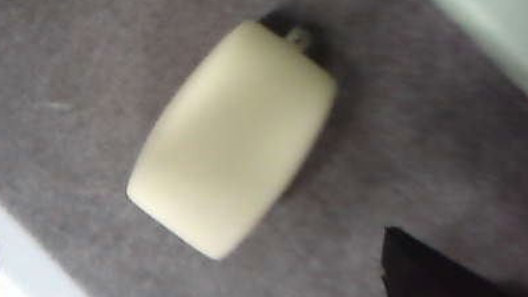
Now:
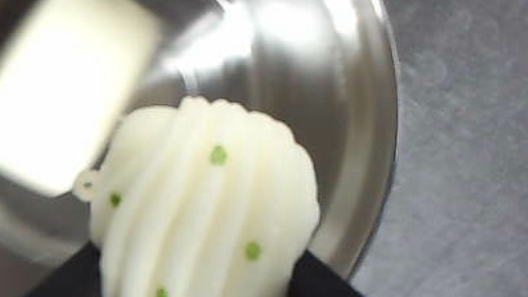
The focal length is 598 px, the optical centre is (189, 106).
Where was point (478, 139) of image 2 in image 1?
out of view
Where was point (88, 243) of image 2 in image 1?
on the gripper
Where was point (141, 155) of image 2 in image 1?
moved
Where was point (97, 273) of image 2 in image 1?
on the gripper
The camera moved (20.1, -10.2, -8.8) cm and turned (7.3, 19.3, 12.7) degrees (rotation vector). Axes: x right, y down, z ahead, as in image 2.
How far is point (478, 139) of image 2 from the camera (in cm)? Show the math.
Same point in image 1: out of view, so can't triangulate
Estimated depth ~ 30.8 cm
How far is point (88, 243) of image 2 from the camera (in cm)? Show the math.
Same point in image 1: it moves with the camera, so can't triangulate
Estimated depth ~ 11.4 cm
